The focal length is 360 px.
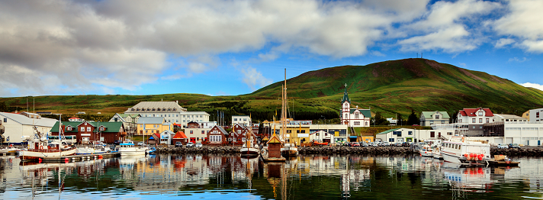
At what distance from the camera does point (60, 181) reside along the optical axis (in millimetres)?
31672

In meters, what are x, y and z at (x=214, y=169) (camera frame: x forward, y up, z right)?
(41.56, -8.02, -6.53)

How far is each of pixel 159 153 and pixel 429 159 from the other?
170ft

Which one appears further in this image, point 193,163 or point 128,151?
point 128,151

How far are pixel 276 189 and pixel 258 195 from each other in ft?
8.71

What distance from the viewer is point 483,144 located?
51.5 m

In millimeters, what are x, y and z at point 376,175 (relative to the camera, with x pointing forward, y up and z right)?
(36438, -7565, 10561)

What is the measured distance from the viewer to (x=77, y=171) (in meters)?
40.3

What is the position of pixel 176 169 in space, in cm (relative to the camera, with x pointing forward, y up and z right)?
(4125, -796, -1083)

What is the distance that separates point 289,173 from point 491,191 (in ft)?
58.7

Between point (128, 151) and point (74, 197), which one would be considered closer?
point (74, 197)

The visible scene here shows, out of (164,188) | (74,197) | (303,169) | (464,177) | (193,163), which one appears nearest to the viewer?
(74,197)

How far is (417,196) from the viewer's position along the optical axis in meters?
23.9

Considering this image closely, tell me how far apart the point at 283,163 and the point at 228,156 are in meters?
21.7

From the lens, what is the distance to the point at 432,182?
3178 cm

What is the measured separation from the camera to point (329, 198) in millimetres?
23188

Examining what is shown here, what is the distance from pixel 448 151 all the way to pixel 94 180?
162 ft

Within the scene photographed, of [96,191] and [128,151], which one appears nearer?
[96,191]

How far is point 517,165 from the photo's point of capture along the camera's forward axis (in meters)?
48.1

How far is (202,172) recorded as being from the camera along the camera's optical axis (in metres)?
39.2

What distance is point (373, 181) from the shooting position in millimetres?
31734

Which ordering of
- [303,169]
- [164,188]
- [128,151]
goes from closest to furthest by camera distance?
1. [164,188]
2. [303,169]
3. [128,151]

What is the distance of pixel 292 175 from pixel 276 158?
1542cm
